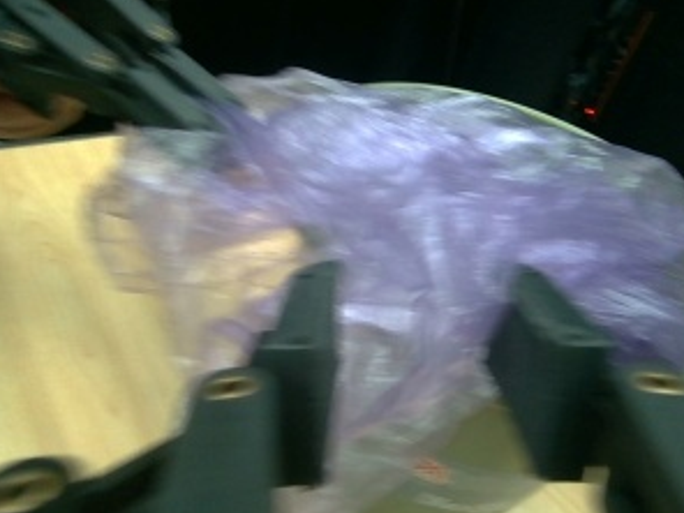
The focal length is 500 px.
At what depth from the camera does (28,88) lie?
174 mm

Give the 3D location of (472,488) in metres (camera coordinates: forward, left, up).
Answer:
(0.220, -0.058, -0.104)

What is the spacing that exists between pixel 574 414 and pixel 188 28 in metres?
1.478

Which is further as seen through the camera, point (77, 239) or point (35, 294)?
point (77, 239)

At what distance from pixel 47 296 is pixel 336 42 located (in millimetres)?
1384

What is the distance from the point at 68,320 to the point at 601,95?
83.12 inches

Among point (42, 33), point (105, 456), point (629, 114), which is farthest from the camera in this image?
point (629, 114)

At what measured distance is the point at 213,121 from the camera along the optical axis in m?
0.166

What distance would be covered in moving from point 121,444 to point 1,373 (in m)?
0.093

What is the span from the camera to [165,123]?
0.166 metres

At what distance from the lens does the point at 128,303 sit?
0.382 m

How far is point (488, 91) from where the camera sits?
168.8 cm

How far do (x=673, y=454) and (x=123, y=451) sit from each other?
30.9 cm

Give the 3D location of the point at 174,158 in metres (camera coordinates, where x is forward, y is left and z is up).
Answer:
(0.149, 0.048, 0.028)

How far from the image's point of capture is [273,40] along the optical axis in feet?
4.818

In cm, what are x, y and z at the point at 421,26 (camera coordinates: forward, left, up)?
(156.7, -25.2, 72.2)

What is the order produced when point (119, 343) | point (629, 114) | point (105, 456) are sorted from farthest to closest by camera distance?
point (629, 114) → point (119, 343) → point (105, 456)

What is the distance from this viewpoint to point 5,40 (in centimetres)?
16.2

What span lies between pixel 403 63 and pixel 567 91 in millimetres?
666

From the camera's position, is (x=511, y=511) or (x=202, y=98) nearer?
(x=202, y=98)

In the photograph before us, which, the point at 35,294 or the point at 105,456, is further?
the point at 35,294

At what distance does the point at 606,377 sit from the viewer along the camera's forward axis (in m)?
0.070

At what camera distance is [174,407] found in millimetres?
326
